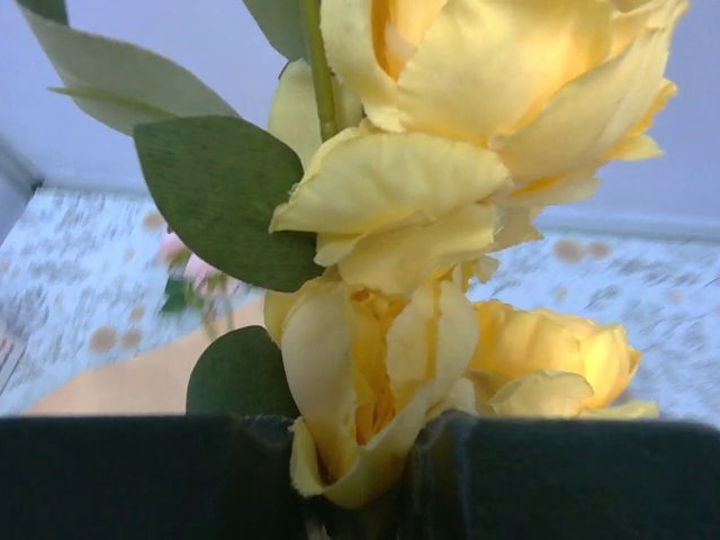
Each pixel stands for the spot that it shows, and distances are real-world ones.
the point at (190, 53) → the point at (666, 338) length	0.66m
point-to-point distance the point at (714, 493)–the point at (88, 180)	0.92m
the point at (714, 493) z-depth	0.03m
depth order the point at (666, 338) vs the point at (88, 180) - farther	the point at (88, 180)
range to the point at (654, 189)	0.63m
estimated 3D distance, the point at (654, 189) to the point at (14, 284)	0.91m
